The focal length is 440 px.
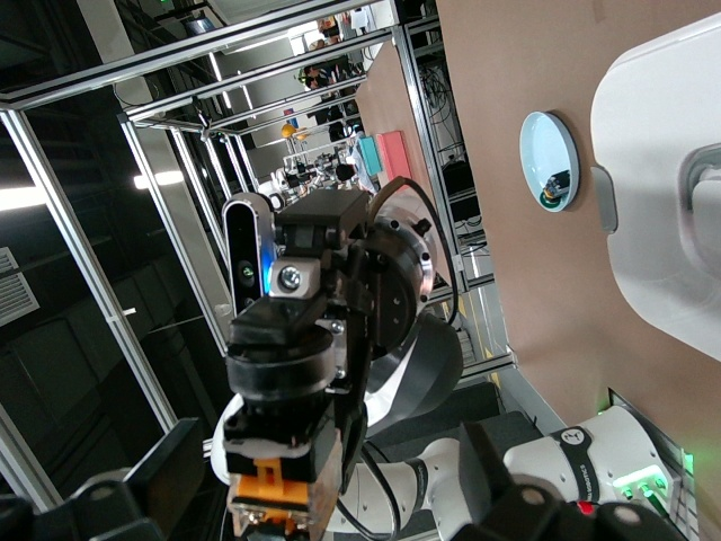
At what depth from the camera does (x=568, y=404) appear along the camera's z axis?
1.074 m

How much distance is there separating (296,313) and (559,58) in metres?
0.710

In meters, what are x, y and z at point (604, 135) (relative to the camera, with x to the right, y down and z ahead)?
(0.210, -0.119, 0.377)

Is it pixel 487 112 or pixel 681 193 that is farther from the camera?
pixel 487 112

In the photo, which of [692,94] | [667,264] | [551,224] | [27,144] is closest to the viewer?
[692,94]

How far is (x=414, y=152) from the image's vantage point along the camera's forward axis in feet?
7.515

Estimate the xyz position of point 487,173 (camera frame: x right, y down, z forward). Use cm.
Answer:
(33.4, -26.8, 117.3)

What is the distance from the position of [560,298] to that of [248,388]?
913 millimetres

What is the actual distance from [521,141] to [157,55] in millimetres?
947

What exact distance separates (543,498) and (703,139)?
28.6cm

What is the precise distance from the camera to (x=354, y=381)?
0.222 metres

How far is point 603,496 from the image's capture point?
71.8 centimetres

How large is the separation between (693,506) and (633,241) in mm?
575

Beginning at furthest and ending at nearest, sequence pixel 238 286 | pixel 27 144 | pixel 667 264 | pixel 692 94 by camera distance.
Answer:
pixel 27 144 → pixel 667 264 → pixel 692 94 → pixel 238 286

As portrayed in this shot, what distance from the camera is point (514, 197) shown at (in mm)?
1035

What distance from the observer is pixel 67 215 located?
47.80 inches

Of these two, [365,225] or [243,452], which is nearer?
[243,452]

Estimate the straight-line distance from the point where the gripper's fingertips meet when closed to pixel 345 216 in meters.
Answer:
0.093

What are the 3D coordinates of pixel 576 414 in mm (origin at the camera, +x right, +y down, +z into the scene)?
(513, 342, 1044)

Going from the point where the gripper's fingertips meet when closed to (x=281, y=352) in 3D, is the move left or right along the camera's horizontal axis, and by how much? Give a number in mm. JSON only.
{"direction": "left", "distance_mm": 18}

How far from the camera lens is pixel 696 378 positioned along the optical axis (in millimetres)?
581

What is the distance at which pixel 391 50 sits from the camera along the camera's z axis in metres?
2.011

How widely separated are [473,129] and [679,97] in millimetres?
935

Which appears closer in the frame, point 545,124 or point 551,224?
point 545,124

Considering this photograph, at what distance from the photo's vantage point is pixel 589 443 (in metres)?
0.741

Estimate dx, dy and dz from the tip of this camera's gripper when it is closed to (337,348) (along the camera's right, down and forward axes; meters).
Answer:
(-0.001, -0.024, 0.042)

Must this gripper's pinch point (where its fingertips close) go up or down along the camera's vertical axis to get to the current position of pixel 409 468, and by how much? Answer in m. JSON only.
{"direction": "down", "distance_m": 0.274}
